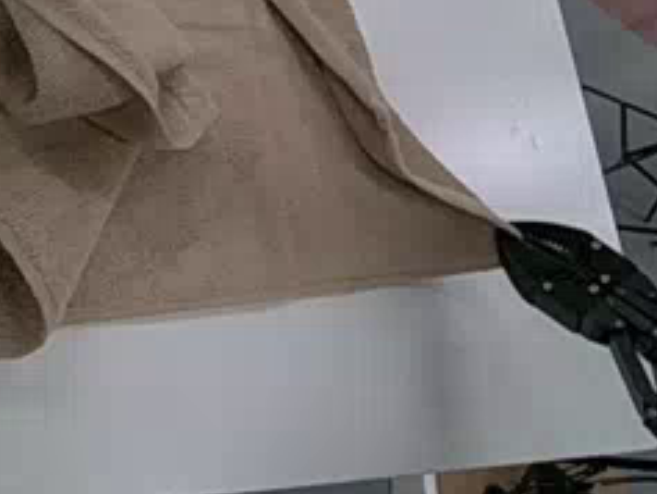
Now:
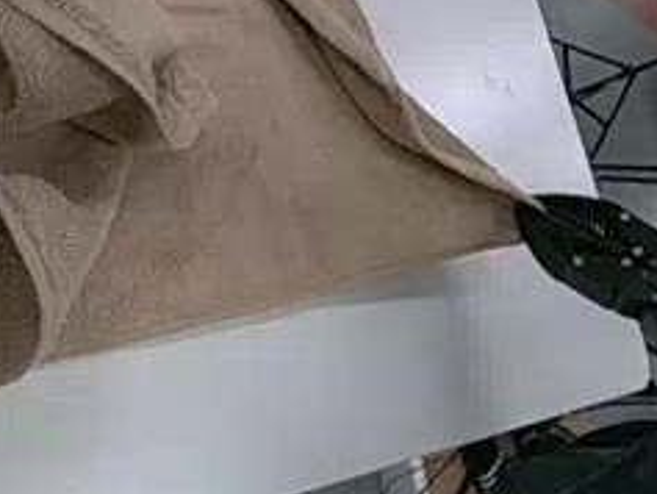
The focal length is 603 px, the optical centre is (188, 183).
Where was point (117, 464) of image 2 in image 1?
[113, 428]
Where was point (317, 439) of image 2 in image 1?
[301, 437]
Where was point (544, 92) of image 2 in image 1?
[571, 143]
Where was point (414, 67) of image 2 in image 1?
[434, 107]
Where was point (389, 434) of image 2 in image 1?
[373, 444]
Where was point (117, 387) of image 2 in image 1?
[120, 360]
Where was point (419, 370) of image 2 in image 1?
[410, 390]
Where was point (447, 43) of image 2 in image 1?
[471, 87]
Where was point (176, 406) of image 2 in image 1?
[170, 385]
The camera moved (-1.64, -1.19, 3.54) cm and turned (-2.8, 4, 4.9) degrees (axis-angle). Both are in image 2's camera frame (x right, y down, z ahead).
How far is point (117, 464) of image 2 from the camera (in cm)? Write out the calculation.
Same point in image 1: (113, 428)
Lens distortion: small
With the camera's turn undone = (113, 428) rotated by (2.8, -4, -4.9) degrees = (92, 404)
Disparity in y = 404 − 464 = -60 px
Pixels from centre = 404 − 183 = 221 px
Depth = (focal length × move down − pixels from centre × move ahead) ÷ disparity = (603 × (-1.19) − 221 × 3.54) ÷ (-60) = (-717.57 − 782.34) ÷ (-60) = -1499.91 ÷ (-60) = 25.0 cm
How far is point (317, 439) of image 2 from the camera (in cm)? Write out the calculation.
Same point in image 1: (301, 437)
Lens distortion: small
With the camera's turn undone = (301, 437) rotated by (2.8, -4, -4.9) degrees = (276, 392)
Disparity in y = 392 − 439 = -47 px
Pixels from centre = 392 − 183 = 209 px
Depth = (focal length × move down − pixels from centre × move ahead) ÷ disparity = (603 × (-1.19) − 209 × 3.54) ÷ (-47) = (-717.57 − 739.86) ÷ (-47) = -1457.43 ÷ (-47) = 31.0 cm
